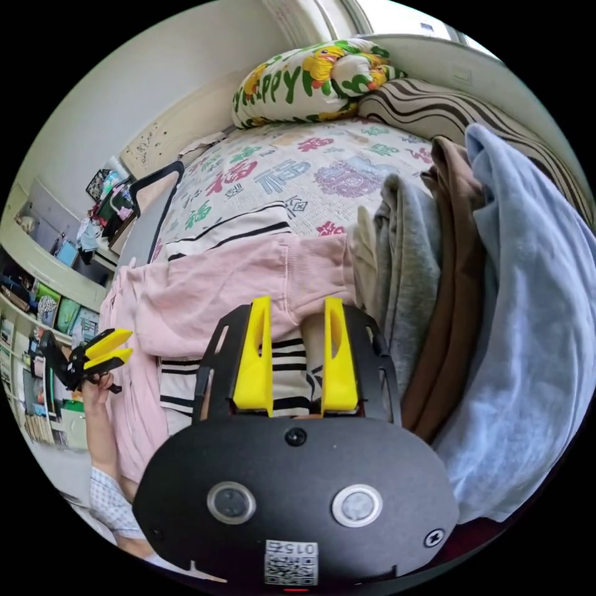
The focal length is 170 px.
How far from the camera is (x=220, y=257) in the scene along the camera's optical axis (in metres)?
0.298

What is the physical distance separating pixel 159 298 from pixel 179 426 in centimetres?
27.6

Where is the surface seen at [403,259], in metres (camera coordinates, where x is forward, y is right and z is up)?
(0.122, 0.083, 0.033)

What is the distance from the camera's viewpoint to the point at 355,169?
35.4 cm

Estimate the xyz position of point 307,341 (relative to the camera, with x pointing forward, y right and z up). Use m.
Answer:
(0.232, 0.012, -0.055)

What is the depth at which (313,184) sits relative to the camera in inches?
14.62

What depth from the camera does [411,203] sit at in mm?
110

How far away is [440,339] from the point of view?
10.2cm

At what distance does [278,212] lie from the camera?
0.332 meters

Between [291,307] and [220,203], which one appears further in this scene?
[220,203]

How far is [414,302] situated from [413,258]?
3.5 cm

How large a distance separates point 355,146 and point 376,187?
268mm

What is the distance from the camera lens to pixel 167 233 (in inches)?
21.93

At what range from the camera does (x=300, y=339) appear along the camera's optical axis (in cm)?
24.1

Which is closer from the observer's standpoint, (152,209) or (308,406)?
(308,406)

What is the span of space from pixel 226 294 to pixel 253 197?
1.028 ft

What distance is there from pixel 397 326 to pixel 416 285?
0.121 feet

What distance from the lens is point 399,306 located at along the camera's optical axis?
0.128m

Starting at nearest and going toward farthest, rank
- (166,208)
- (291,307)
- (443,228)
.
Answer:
1. (443,228)
2. (291,307)
3. (166,208)

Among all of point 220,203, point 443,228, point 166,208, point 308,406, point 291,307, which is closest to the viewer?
point 443,228

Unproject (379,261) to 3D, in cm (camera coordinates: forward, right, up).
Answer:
(18.3, 9.2, 4.4)

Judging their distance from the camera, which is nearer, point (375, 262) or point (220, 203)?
point (375, 262)

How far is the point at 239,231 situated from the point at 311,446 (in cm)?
37.8
